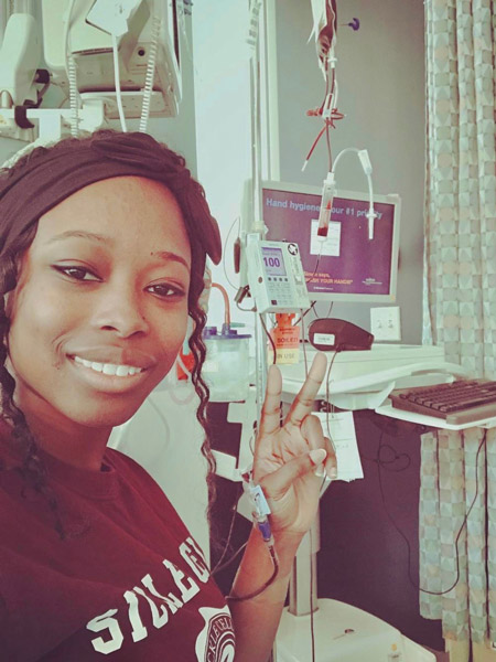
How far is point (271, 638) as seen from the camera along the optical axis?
0.77m

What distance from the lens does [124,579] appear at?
510 millimetres

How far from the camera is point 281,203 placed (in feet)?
4.33

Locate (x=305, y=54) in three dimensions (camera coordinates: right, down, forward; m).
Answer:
(0.20, -0.95, 1.80)

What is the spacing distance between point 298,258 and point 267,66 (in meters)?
0.36

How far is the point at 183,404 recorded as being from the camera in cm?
70

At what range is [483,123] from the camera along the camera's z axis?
159 cm

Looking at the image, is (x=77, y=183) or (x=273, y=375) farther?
(x=273, y=375)

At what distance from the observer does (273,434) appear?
30.0 inches

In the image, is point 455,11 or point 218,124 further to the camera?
point 455,11

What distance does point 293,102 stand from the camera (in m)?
1.81

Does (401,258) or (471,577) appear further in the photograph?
(401,258)

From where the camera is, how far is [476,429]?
5.21 ft

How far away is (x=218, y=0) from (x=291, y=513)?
2.66 ft

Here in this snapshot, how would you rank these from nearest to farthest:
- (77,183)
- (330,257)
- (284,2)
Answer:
(77,183) < (330,257) < (284,2)

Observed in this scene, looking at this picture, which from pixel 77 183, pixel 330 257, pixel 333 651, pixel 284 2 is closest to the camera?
pixel 77 183

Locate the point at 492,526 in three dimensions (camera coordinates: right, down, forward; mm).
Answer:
(733, 587, 1569)

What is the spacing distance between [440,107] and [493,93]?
0.53 ft

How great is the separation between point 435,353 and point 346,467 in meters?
0.59

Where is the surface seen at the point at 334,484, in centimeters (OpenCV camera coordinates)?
(29, 52, 177)

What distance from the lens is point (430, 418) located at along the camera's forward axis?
111cm

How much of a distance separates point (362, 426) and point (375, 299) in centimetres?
51

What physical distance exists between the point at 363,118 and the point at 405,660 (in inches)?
66.3
